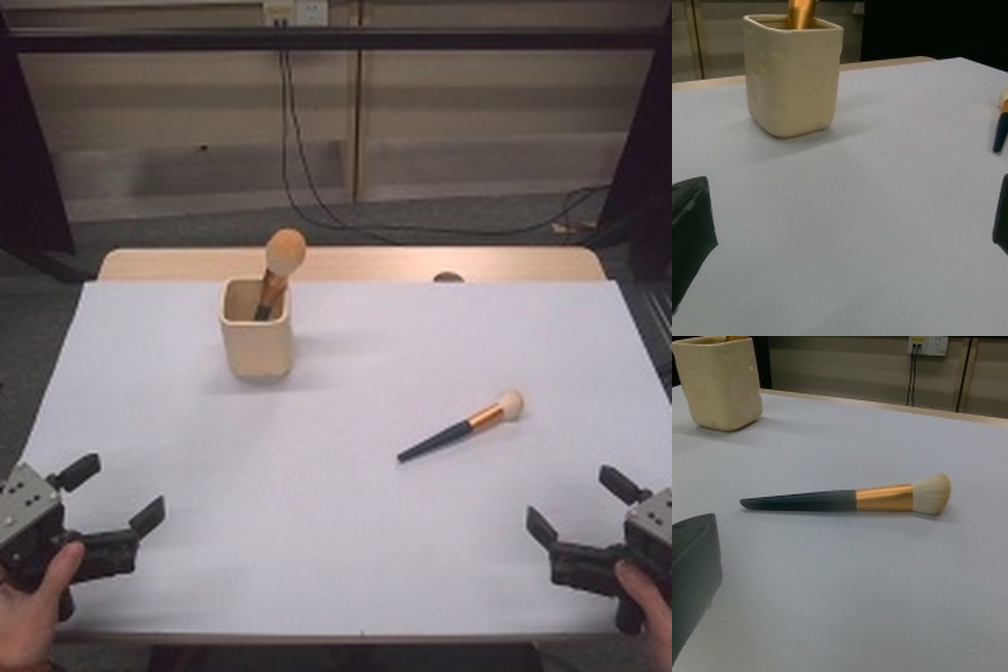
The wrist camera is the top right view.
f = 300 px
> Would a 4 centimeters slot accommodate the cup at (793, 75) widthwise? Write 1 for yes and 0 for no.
0
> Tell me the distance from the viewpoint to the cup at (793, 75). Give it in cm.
Around 28.1 centimeters.
